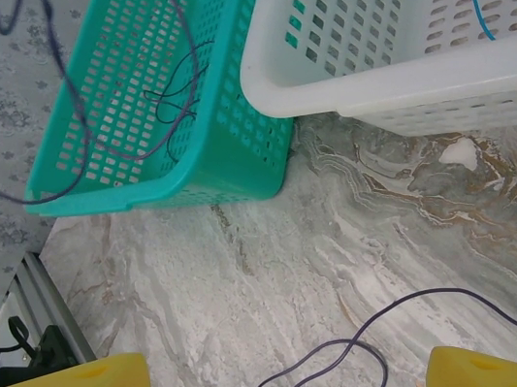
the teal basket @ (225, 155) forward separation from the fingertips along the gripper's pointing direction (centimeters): 14.8
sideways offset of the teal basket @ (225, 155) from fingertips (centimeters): left by 3.4
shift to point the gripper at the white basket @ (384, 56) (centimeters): right by 6.3, then up by 6.6
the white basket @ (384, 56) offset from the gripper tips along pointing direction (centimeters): 18.7
